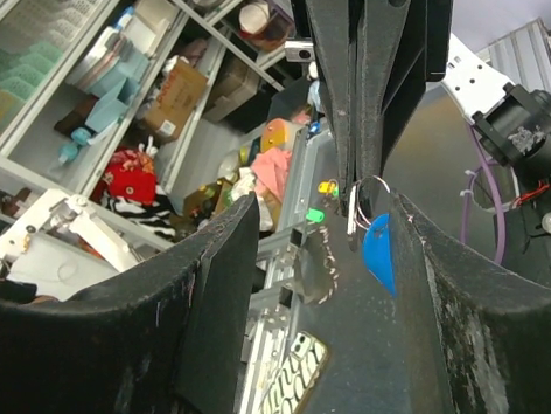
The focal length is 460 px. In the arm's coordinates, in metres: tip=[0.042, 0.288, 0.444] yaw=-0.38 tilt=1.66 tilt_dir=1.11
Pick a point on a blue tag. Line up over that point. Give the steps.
Blue tag: pixel (376, 247)
Spot straight below the gripper: (375, 240)
Gap right in the picture: about -0.002 m
Gap up in the picture: about -0.001 m
Picture right, in the arm's axes = (cos(yaw), sin(yaw)) = (cos(-0.38), sin(-0.38)) = (0.929, -0.371)
Picture up, in the arm's axes = (-sin(yaw), cos(yaw)) = (0.371, 0.929)
Move = gap right * picture right + gap up * picture up = -0.002 * (0.929, -0.371) + (-0.001) * (0.371, 0.929) = (-0.002, 0.000) m
New position = tip + move = (0.042, 0.288) + (-0.002, 0.000) = (0.040, 0.288) m
Length of the move = sqrt((-0.002)^2 + 0.000^2) = 0.002 m
Lined up to begin with (within 0.02 m)? 0.002 < 0.02, so yes
